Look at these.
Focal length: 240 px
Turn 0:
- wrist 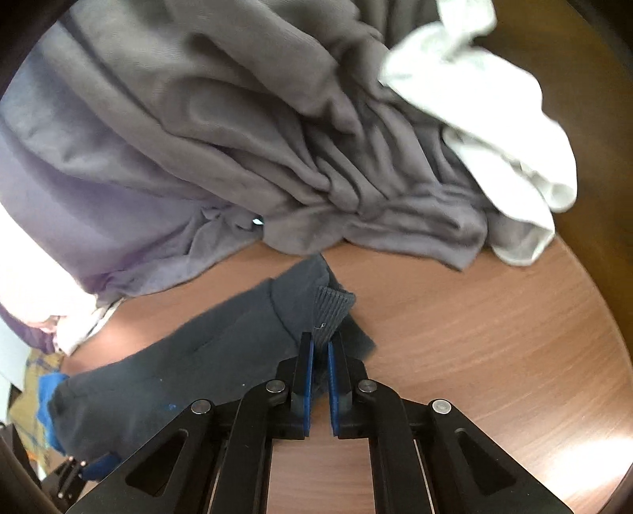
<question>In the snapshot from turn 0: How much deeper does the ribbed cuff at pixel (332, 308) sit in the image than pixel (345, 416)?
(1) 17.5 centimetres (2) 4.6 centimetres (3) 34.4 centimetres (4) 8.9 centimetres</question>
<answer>(2) 4.6 centimetres</answer>
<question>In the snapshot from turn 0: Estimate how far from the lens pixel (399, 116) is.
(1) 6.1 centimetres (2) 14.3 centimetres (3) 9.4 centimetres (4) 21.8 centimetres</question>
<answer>(2) 14.3 centimetres</answer>
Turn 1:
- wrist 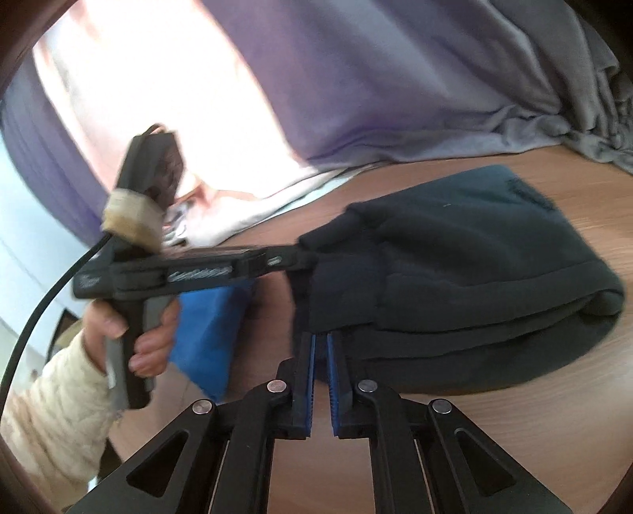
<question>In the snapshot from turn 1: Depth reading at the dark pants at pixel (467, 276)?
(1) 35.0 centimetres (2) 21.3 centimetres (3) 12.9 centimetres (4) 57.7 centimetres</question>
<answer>(3) 12.9 centimetres</answer>
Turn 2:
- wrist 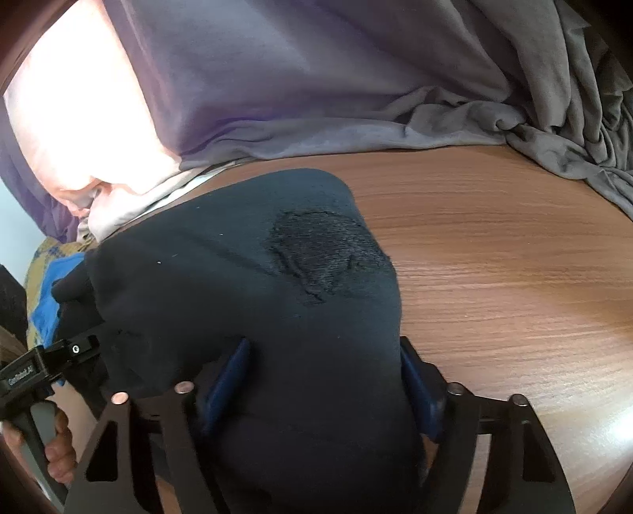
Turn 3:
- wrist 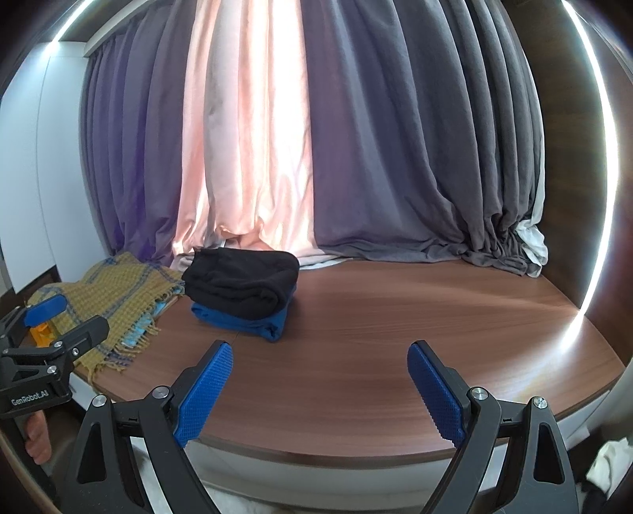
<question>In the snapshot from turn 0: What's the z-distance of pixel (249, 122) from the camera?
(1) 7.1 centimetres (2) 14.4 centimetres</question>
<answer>(2) 14.4 centimetres</answer>
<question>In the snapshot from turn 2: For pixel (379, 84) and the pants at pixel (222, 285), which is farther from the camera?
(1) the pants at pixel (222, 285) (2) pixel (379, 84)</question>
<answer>(2) pixel (379, 84)</answer>
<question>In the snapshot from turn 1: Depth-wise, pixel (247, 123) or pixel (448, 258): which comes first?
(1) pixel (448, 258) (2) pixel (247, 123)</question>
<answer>(1) pixel (448, 258)</answer>
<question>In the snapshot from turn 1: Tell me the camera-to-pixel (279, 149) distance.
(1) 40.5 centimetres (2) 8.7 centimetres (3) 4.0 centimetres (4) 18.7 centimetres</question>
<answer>(1) 40.5 centimetres</answer>
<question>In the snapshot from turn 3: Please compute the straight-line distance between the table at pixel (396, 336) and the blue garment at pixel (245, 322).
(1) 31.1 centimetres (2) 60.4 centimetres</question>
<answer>(1) 31.1 centimetres</answer>
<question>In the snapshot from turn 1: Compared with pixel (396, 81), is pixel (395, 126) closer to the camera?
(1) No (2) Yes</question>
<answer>(1) No</answer>
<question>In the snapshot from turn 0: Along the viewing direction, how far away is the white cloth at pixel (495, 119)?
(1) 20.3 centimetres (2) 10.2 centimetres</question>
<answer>(2) 10.2 centimetres</answer>
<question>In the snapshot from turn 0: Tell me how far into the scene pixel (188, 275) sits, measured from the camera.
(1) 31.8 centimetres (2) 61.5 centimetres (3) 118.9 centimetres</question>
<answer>(1) 31.8 centimetres</answer>
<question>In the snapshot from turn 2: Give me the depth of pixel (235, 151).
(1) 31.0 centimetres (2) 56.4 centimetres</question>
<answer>(1) 31.0 centimetres</answer>
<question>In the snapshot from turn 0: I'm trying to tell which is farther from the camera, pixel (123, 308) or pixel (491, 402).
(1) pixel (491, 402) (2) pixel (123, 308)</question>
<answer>(2) pixel (123, 308)</answer>
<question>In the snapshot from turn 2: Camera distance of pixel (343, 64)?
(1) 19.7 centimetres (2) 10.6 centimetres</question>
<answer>(1) 19.7 centimetres</answer>
